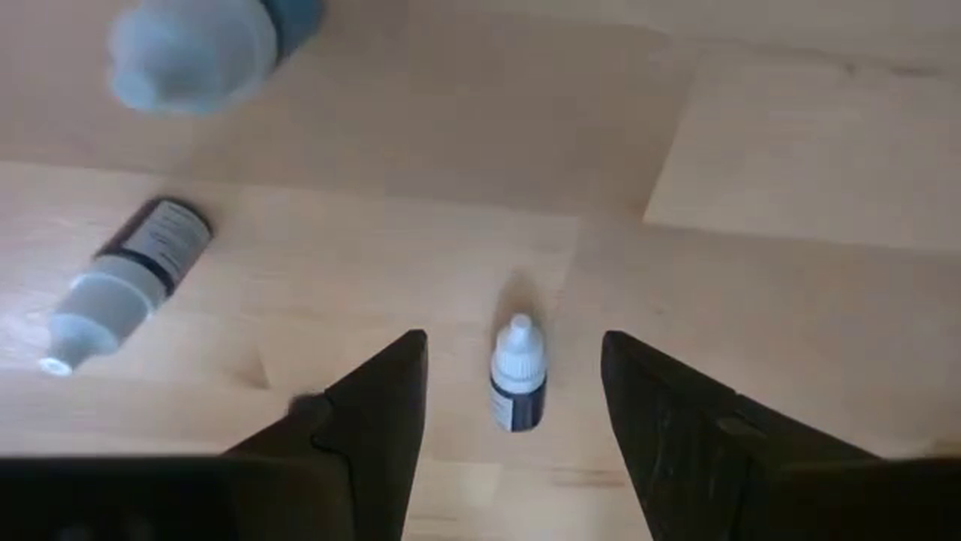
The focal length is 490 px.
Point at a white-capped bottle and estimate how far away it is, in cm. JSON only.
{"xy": [518, 361], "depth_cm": 14.6}
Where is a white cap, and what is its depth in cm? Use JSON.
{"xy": [191, 45], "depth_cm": 6.7}
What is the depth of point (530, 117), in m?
0.113
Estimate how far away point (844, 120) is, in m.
0.111
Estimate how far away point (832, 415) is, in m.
0.192
